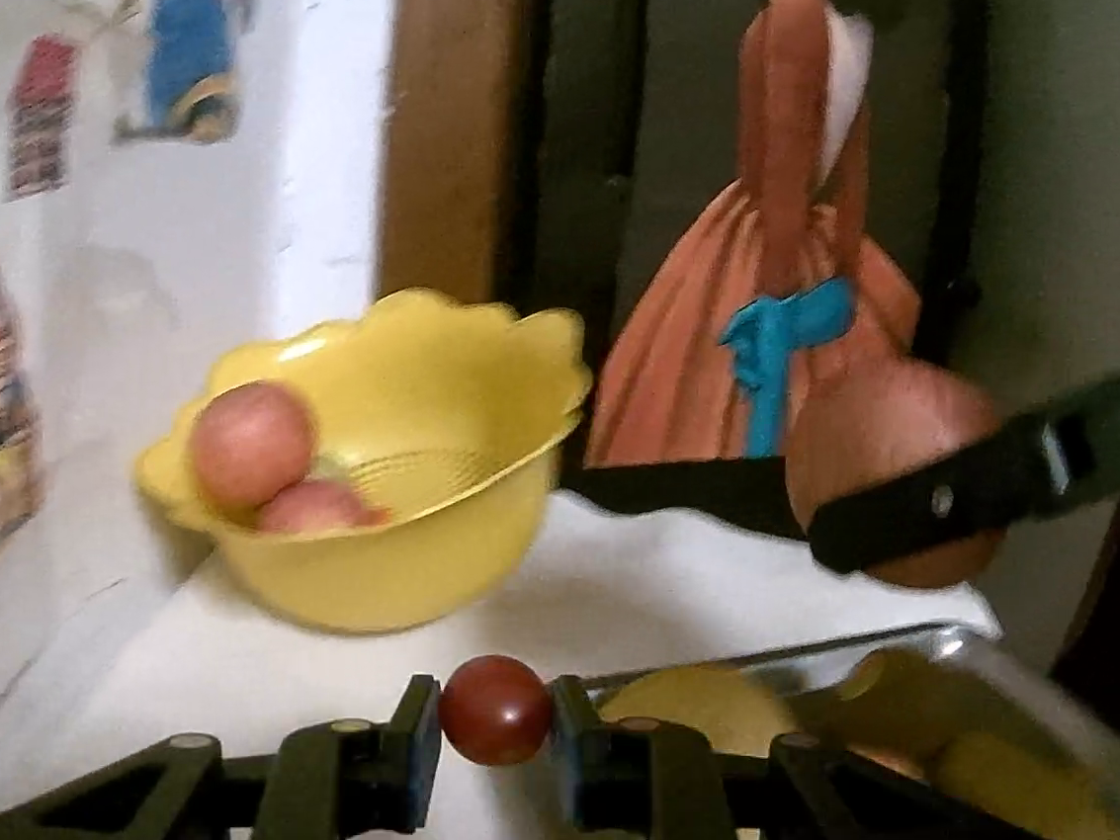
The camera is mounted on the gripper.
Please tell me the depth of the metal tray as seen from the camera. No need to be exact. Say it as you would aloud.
Eleven inches
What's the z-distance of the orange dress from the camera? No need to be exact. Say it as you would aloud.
Thirty-four inches
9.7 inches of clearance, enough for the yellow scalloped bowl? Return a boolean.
True
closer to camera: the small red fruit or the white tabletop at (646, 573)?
The small red fruit
